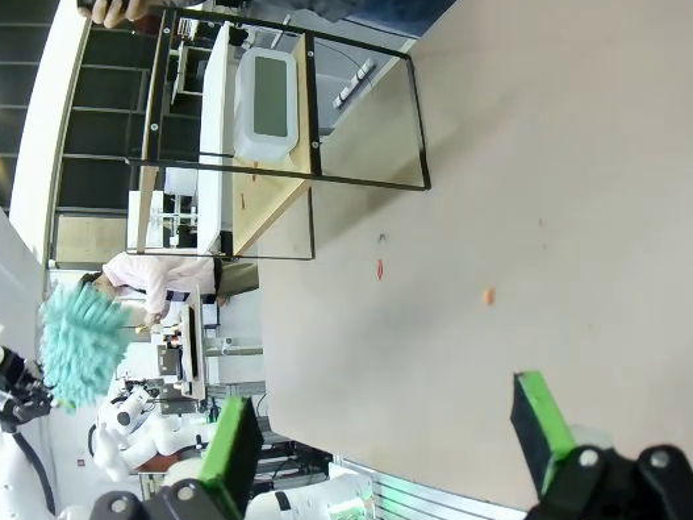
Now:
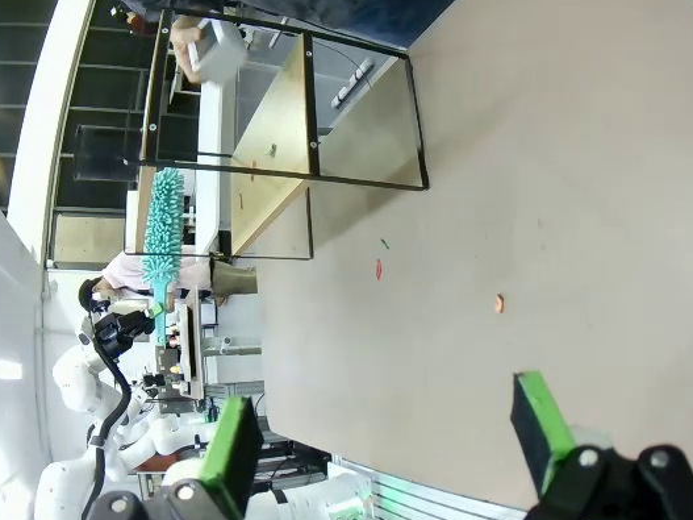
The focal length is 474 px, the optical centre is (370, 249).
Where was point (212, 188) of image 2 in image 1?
[214, 189]
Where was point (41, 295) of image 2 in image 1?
[43, 295]
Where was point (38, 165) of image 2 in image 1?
[40, 165]
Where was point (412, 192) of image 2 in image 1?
[413, 192]
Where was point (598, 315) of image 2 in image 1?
[600, 315]
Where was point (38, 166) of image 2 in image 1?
[40, 166]
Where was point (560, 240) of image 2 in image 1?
[562, 240]
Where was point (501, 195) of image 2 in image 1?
[503, 195]
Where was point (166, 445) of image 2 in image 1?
[167, 445]
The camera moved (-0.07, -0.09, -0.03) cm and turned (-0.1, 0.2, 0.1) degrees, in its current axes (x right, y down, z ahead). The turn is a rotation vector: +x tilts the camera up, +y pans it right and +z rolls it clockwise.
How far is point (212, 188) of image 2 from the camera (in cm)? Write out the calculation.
In image 1: (214, 189)
Lens distortion: small
Without the rotation = (214, 189) rotated by (0.1, -0.2, -0.1) degrees = (212, 188)
Disparity in x = 212 - 212 = 0 px, too small to triangulate
Depth ≈ 216.8 cm
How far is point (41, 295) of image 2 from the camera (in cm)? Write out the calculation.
In image 1: (43, 295)
Lens distortion: too large to triangulate
Depth ≈ 487.5 cm
